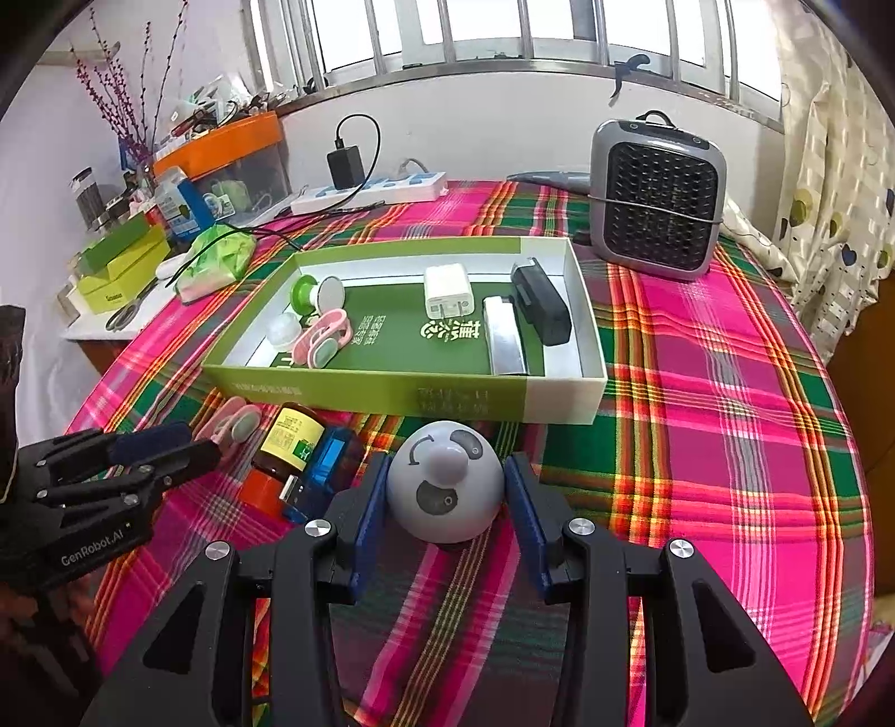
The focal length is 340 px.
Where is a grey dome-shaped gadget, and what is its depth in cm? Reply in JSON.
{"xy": [445, 487], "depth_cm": 10.2}
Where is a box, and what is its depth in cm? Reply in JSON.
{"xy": [392, 392], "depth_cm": 16.8}
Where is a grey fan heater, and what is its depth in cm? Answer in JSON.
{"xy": [658, 199], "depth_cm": 20.3}
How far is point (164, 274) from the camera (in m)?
0.433
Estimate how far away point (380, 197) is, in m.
0.439
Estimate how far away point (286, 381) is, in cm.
17.7
